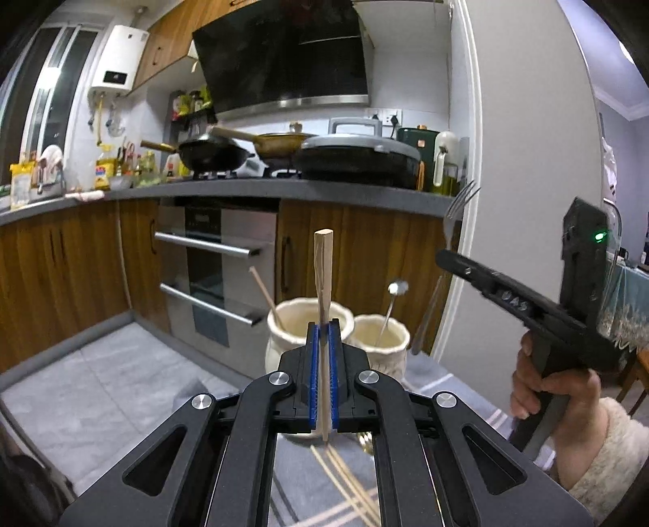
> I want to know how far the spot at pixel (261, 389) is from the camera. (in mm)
72 mm
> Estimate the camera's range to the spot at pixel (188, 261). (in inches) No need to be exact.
32 in
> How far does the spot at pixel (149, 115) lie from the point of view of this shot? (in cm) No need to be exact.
119 cm
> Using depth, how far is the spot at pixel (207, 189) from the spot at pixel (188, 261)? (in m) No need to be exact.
0.29 m
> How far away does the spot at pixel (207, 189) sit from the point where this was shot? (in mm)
663 mm
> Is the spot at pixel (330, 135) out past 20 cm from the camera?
yes
